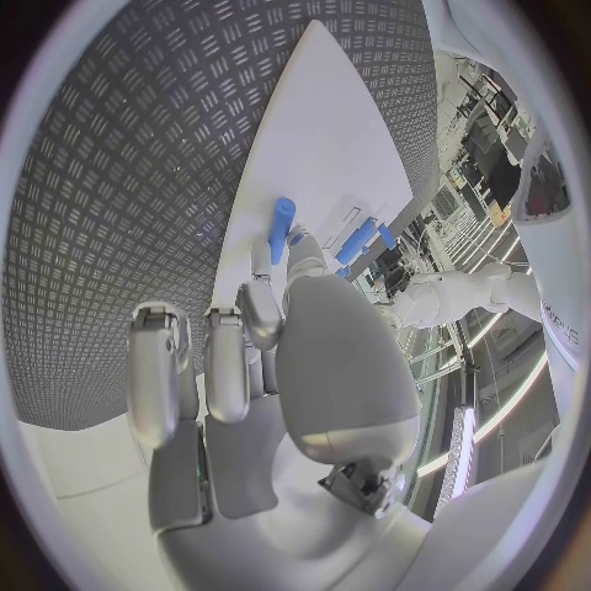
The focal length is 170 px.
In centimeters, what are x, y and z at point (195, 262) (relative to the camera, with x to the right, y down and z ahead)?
(-7.2, -1.9, 11.2)

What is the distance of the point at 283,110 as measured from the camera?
62 millimetres

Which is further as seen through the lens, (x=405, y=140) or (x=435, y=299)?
(x=435, y=299)

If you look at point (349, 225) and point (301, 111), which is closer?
point (301, 111)

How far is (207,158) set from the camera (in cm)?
6.4

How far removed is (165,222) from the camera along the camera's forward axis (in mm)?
74

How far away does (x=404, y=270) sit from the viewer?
1.445m

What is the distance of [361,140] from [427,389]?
2735mm

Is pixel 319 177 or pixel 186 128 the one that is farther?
pixel 319 177

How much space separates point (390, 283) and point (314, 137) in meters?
1.787

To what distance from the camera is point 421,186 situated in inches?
10.85

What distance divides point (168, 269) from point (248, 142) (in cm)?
8.5

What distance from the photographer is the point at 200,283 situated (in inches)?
5.27

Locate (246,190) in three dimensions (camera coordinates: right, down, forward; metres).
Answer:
(-0.026, -0.050, 0.089)

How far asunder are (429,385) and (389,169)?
2693 millimetres

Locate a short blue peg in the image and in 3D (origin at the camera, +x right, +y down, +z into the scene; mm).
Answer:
(281,228), at (-6, -38, 115)

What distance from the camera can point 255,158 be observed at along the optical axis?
0.076 meters

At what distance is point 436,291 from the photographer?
1.100 feet
